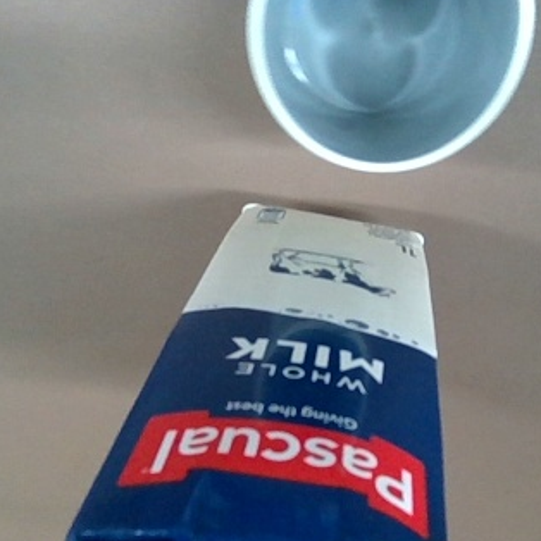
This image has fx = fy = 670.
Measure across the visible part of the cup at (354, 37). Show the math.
Real size ≈ 8.2 cm
Endpoints: (247, 37), (531, 37)
Size in pixels = 531 - 247 = 284 px
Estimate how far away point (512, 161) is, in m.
0.300
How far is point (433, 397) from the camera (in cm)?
14.2
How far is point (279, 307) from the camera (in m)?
0.155
